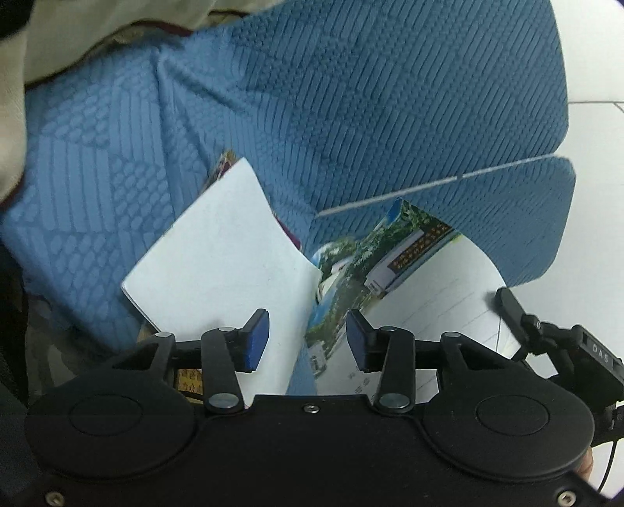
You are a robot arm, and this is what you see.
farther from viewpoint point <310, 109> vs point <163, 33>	point <310, 109>
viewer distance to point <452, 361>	0.075 m
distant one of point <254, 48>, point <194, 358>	point <254, 48>
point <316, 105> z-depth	0.421 m
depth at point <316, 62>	0.369 m
